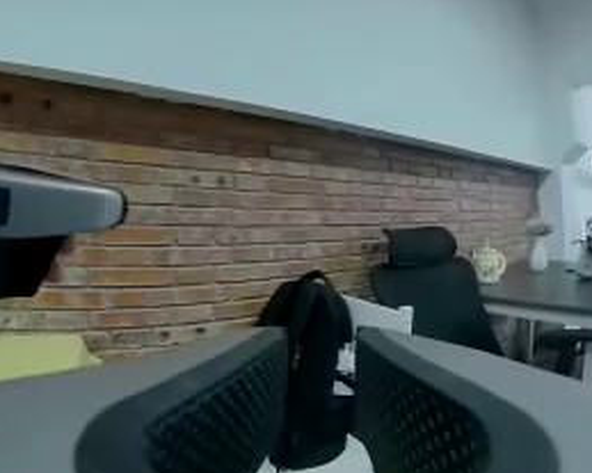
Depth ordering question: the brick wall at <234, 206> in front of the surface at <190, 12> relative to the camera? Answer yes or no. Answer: No
